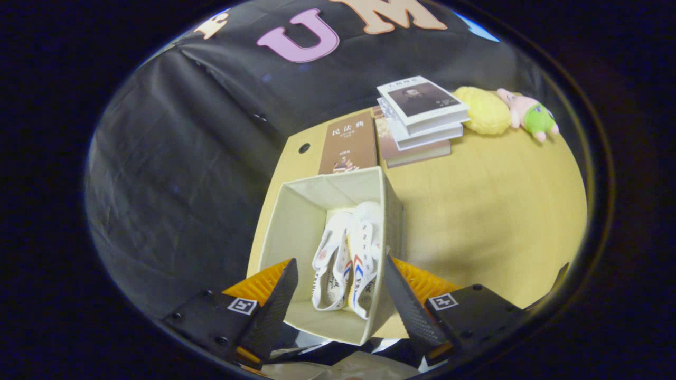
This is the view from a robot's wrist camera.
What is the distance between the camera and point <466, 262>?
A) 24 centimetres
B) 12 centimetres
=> A) 24 centimetres
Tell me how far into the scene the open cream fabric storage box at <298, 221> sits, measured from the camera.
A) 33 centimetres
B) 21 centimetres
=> A) 33 centimetres
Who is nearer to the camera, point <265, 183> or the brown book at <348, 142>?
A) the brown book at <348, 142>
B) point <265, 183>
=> A) the brown book at <348, 142>
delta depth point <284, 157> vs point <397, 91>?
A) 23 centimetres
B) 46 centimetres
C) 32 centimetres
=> C) 32 centimetres
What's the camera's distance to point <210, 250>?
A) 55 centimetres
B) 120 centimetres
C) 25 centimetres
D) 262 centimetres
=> A) 55 centimetres
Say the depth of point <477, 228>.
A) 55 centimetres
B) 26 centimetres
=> B) 26 centimetres
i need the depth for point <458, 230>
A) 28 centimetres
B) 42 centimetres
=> A) 28 centimetres
